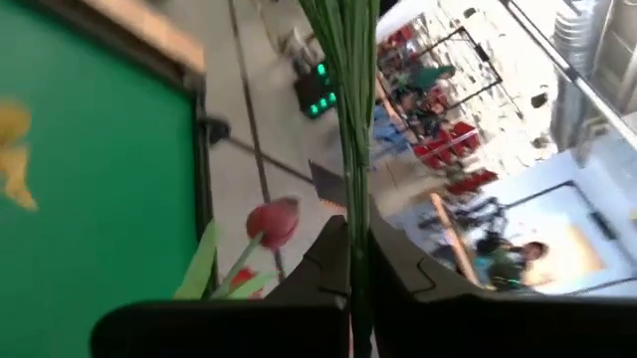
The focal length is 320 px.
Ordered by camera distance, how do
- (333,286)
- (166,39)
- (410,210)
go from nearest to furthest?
(333,286), (166,39), (410,210)

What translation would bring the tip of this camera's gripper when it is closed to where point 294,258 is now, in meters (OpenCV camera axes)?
(-0.161, 0.509, 1.988)

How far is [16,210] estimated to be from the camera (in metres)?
0.298

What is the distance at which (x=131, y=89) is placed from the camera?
0.478m

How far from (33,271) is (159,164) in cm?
20.4

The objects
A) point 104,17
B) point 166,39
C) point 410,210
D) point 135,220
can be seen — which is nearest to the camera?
point 135,220

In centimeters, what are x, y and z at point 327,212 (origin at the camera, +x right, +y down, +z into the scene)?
(9.3, 30.9, 281.3)

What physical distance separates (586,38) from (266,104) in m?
3.238

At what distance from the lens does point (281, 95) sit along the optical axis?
304.5 centimetres

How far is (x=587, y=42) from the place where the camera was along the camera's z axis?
3200mm

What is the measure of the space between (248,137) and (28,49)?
6.240ft

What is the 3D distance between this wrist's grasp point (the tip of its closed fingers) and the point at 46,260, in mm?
332

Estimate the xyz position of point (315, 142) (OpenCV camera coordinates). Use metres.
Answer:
(-0.023, -0.341, 3.246)

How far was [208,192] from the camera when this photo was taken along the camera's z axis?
499mm

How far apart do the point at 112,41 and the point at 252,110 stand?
202.6cm

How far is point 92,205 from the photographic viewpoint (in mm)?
357

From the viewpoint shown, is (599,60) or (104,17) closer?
(104,17)

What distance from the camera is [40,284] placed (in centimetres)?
28.8

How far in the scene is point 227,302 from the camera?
0.036 metres

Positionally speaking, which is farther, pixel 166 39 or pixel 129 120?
pixel 166 39

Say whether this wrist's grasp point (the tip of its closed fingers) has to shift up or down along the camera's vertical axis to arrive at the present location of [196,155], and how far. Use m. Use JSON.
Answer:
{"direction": "up", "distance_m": 0.053}

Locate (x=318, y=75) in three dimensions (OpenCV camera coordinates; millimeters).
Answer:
(8, -1063, 3375)

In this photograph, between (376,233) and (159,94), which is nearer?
(376,233)

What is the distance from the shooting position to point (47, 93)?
14.52 inches

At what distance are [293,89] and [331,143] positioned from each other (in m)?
0.725

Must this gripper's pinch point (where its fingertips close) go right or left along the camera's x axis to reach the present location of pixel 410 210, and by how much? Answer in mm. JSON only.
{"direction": "right", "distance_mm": 876}

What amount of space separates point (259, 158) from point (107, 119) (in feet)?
6.067
